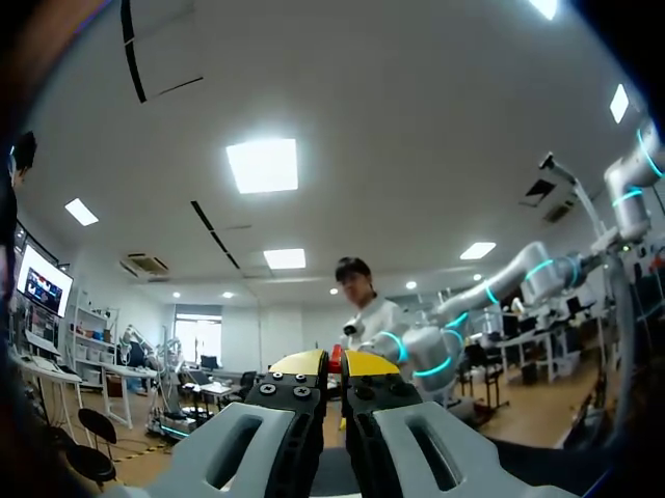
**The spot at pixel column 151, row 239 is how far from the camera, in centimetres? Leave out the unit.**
229.4

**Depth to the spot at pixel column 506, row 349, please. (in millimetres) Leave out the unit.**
3097

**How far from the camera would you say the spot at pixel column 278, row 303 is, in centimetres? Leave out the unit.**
489.9

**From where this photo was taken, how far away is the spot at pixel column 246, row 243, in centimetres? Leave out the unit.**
281.9

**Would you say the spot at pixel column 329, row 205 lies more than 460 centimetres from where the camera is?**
Nope

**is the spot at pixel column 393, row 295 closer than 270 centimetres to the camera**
Nope

